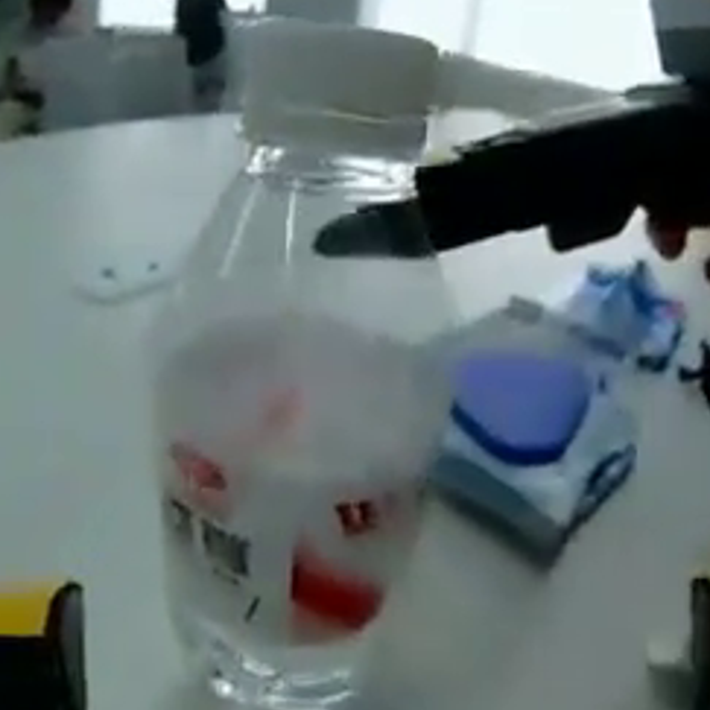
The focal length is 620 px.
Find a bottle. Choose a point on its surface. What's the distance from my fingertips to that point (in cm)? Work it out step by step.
Where the fingertips would meet: at (357, 565), depth ~ 12.4 cm
Bottle: at (299, 378), depth ~ 9.4 cm
Ahead = object depth - fingertip depth = 9.4 - 12.4 = -3.0 cm
Right of the fingertips ~ -0.8 cm
Down from the fingertips ~ -4.3 cm
Distance = sqrt(ahead**2 + right**2 + down**2) = sqrt((-3.0)**2 + (-0.8)**2 + (-4.3)**2) = 5.3 cm
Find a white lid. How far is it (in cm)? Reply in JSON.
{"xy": [352, 89], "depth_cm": 8.6}
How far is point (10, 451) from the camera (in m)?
0.240
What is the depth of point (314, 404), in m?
0.095
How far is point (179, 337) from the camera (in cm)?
10.1
